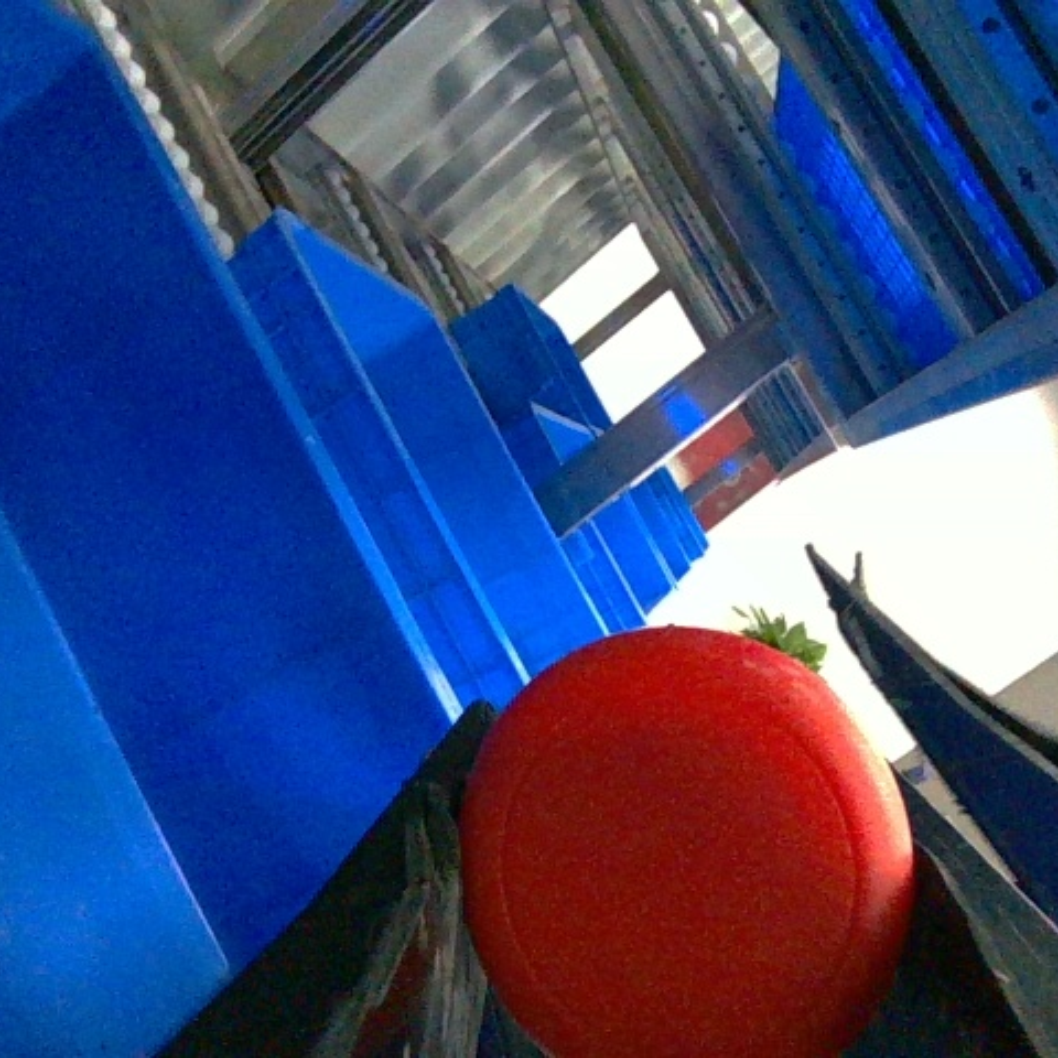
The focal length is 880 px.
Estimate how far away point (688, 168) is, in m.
0.88
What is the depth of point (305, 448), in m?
0.40
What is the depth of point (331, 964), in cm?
6.3
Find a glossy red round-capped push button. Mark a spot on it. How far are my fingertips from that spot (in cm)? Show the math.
Where the fingertips would meet: at (645, 725), depth ≈ 10.2 cm
Glossy red round-capped push button: at (684, 847), depth ≈ 7.2 cm
Forward = object depth - fingertip depth = 7.2 - 10.2 = -3.0 cm
Right of the fingertips ≈ 0.1 cm
Down from the fingertips ≈ 0.4 cm
Distance = √(forward² + right² + down²) = √((-3.0)² + 0.1² + 0.4²) = 3.0 cm
